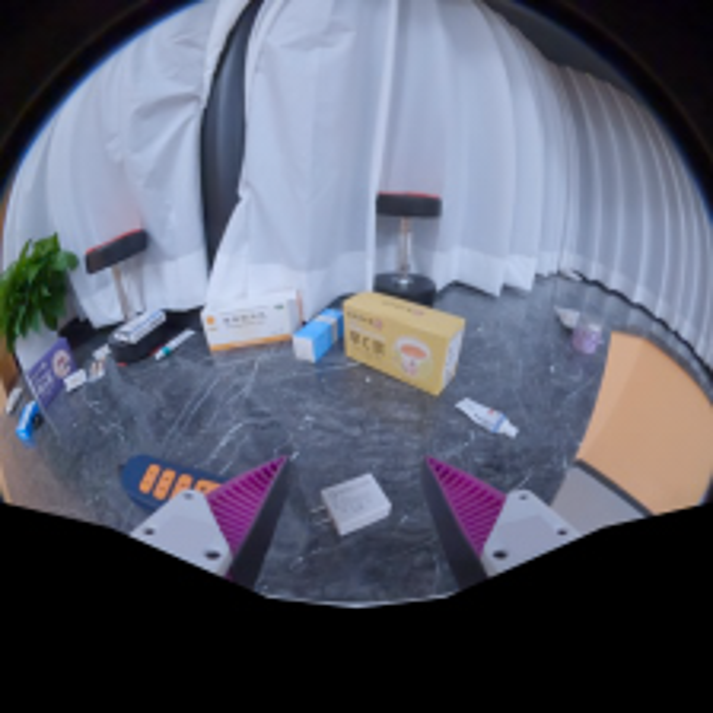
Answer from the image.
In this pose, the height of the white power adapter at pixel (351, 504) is 28 mm.
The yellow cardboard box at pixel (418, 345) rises 100 mm from the table.
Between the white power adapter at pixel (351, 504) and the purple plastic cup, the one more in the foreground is the white power adapter.
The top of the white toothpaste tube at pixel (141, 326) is 78 mm above the table.
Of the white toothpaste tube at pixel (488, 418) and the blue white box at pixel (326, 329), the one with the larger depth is the blue white box.
